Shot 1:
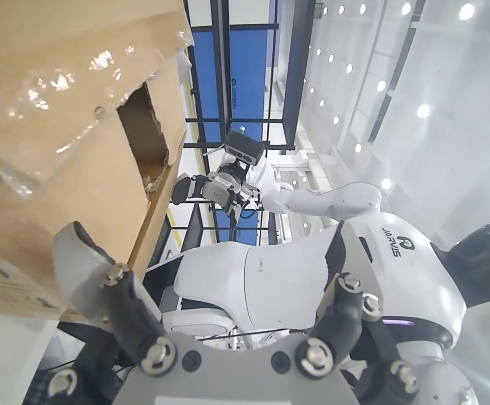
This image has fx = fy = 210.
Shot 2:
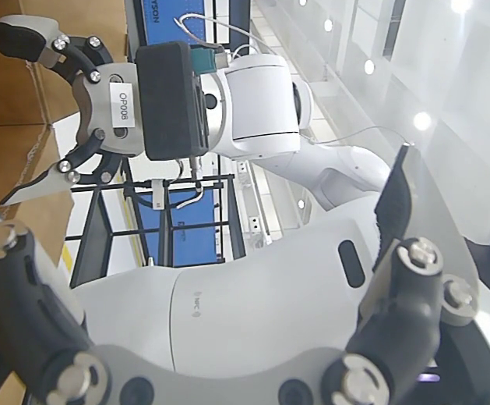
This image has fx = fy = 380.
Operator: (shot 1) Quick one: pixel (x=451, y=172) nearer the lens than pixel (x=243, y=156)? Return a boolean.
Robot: False
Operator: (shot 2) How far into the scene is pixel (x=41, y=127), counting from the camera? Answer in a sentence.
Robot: The depth is 37.0 cm.
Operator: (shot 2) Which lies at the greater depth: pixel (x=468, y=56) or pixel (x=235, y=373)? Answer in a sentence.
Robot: Pixel (x=468, y=56) is deeper.
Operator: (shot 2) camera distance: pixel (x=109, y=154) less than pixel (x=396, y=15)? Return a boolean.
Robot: True
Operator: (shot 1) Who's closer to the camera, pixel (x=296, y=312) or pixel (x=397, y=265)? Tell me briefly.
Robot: Closer: pixel (x=397, y=265)
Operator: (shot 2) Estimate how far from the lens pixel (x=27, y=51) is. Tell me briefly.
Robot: Estimated at 24.7 cm.
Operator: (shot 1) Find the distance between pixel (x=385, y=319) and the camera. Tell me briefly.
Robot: Somewhere near 35.7 cm.
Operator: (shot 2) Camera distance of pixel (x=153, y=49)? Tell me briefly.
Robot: Roughly 19.9 cm from the viewpoint.
